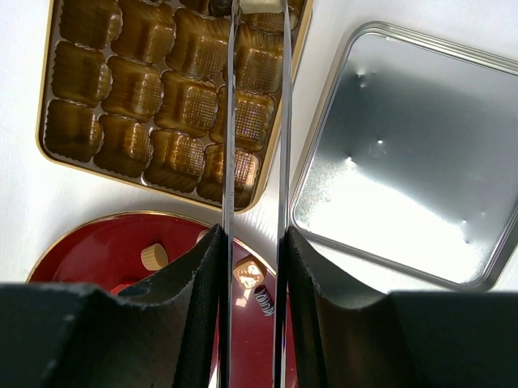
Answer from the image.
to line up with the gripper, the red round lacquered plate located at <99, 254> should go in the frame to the right.
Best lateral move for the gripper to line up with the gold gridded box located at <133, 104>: left.
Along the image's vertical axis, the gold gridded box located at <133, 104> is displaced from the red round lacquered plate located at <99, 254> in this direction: up.
